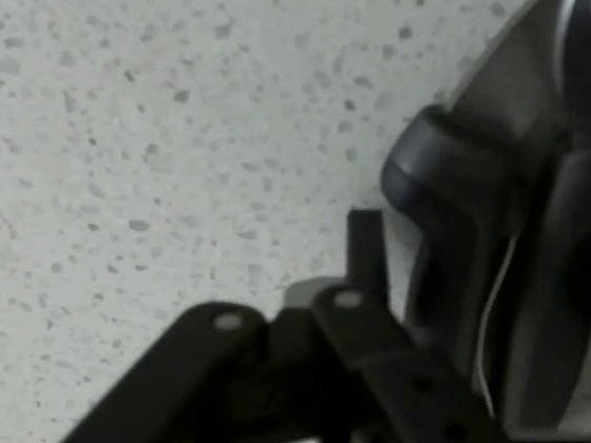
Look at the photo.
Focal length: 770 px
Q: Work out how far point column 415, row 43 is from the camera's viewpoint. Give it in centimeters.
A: 14.2 cm
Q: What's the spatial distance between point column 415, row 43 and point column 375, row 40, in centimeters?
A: 0.8 cm
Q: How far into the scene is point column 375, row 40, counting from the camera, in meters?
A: 0.143 m
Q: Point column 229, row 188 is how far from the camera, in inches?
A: 6.5 in
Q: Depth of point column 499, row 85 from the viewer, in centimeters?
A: 14.0 cm
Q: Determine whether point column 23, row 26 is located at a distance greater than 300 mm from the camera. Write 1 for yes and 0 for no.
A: 0
